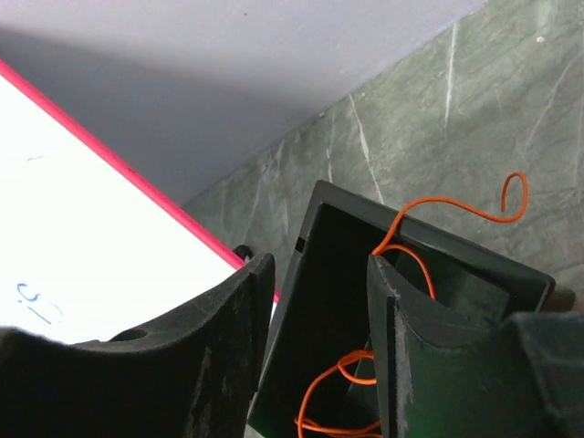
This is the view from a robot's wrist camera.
From the lens, point 284,292 is about 213 millimetres away.
Measured from the camera, point 523,177 is 194 millimetres away.
Measured point to point, point 235,292 and point 284,292 are 111 millimetres apart.
Looking through the camera, point 472,282 is about 206 millimetres away.
The distance between the lens and point 235,292 is 104 millimetres.
